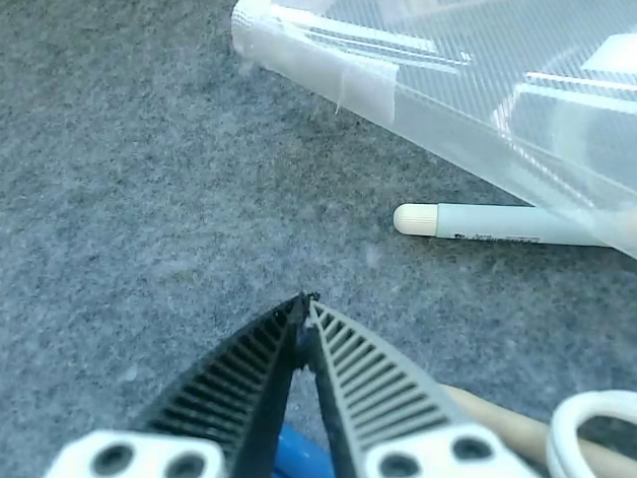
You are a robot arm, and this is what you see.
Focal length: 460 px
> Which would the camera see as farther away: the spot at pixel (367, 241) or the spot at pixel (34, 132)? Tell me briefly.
Probably the spot at pixel (34, 132).
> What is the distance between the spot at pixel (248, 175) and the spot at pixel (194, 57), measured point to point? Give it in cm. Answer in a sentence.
I'd say 9.2 cm.
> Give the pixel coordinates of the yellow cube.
I don't see a yellow cube.
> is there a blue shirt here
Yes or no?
No.
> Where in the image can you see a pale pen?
(482, 225)
